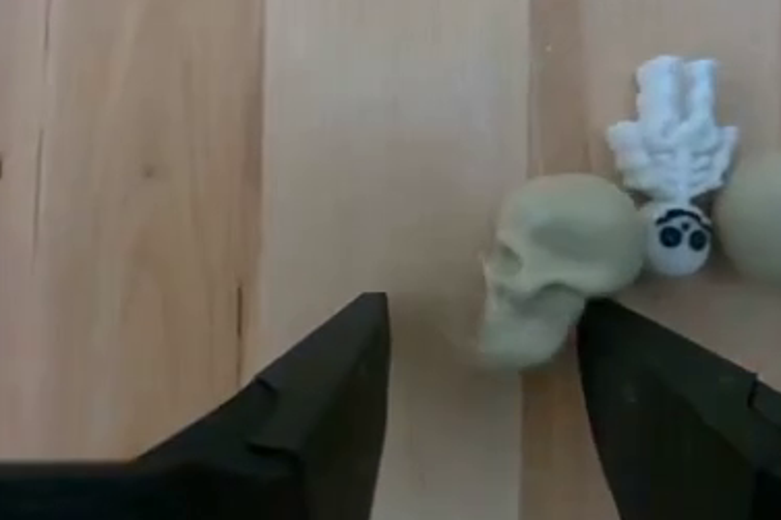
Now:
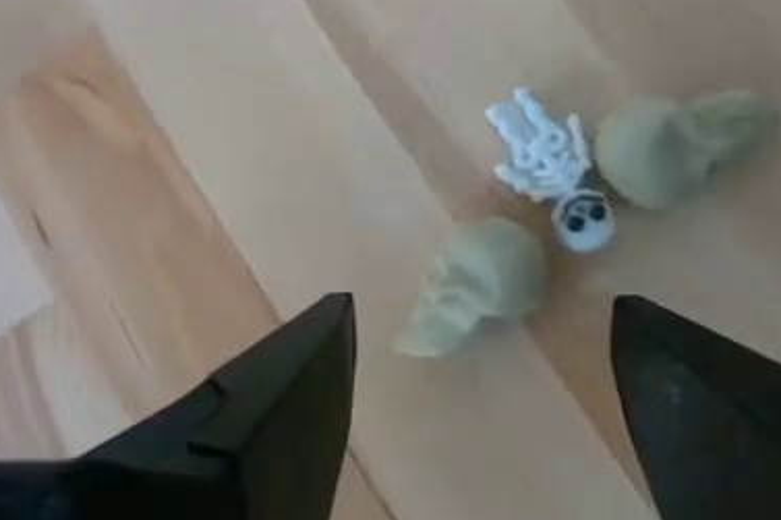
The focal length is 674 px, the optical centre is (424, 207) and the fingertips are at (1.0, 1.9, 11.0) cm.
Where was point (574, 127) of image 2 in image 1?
[729, 138]
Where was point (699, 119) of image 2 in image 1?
out of view
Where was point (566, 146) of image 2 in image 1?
[710, 151]
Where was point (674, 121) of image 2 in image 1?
out of view
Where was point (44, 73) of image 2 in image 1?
out of view
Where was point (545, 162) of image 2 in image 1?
[679, 153]
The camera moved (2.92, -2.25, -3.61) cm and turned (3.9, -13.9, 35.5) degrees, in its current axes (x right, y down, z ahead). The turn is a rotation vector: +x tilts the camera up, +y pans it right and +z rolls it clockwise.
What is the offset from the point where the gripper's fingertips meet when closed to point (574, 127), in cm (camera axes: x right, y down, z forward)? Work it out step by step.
In image 1: (729, 138)
Lens distortion: small
Without the rotation = (729, 138) rotated by (-3.9, 13.9, -35.5) degrees = (835, -62)
Disparity in x = 835 - 574 = 261 px
Pixels from centre = 835 - 424 = 411 px
Depth = (focal length · move right - pixels from centre · move ahead) / disparity = (674 · 2.92 - 411 · (-3.61)) / 261 = (1968.08 - (-1483.71)) / 261 = 3451.79 / 261 = 13.2 cm
Right of the camera = (x - centre x) · depth / focal length = (574 - 424) · 13.2 / 674 = 2.9 cm
Down from the camera = (y - centre y) · depth / focal length = (127 - 207) · 13.2 / 674 = -1.6 cm
Offset = (right, down, depth) - fingertips = (2.9, -1.6, 13.2) - (1.0, 1.9, 11.0) = (1.9, -3.5, 2.2) cm
Between the fingers? no
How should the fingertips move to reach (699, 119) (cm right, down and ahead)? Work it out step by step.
In image 1: out of view, so can't triangulate
Depth by eye ≈ 12.0 cm
Right of the camera = (x - centre x) · depth / focal length = (699 - 424) · 12.0 / 674 = 4.9 cm
Down from the camera = (y - centre y) · depth / focal length = (119 - 207) · 12.0 / 674 = -1.6 cm
Offset = (right, down, depth) - fingertips = (4.9, -1.6, 12.0) - (1.0, 1.9, 11.0) = (3.9, -3.5, 1.0) cm
Between the fingers? no
